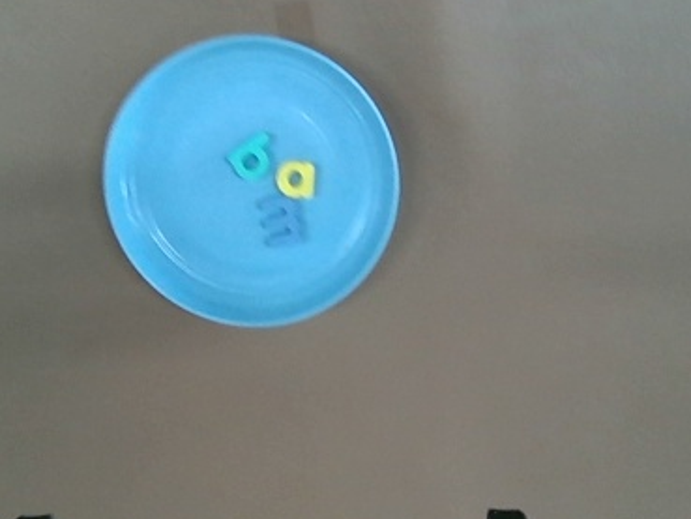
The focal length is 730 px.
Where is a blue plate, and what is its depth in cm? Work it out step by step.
Pixel: (163, 223)
Edge pixels: (145, 75), (357, 287)
Apparent span = √((357 − 145)² + (287 − 75)²) = 300 px
True span ≈ 20.1 cm
Distance from the camera = focal length × true span / apparent span = 730 × 20.1 / 300 = 48.9 cm
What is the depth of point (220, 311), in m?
0.52
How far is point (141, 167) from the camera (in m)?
0.50
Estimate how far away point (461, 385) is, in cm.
55.5
